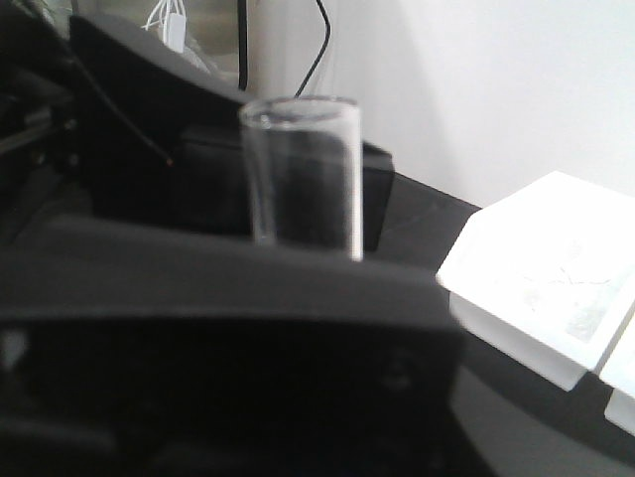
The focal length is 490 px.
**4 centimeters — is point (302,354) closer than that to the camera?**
No

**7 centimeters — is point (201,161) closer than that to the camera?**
No

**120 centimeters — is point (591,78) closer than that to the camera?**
Yes

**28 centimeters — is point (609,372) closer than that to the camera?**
No

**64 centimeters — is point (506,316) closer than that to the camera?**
Yes

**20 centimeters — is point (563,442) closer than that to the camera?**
No

